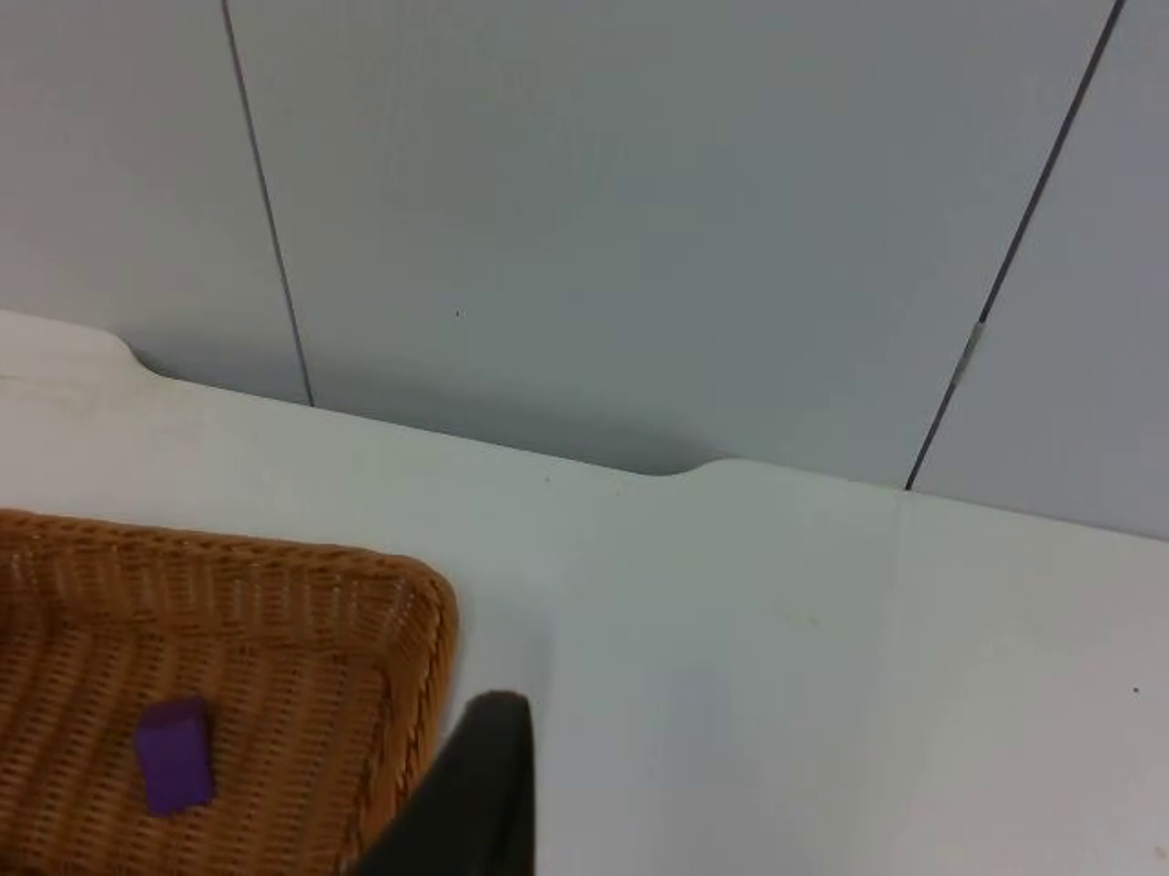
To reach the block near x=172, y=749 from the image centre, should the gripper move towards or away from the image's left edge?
towards
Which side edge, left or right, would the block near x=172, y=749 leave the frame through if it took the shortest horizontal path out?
left
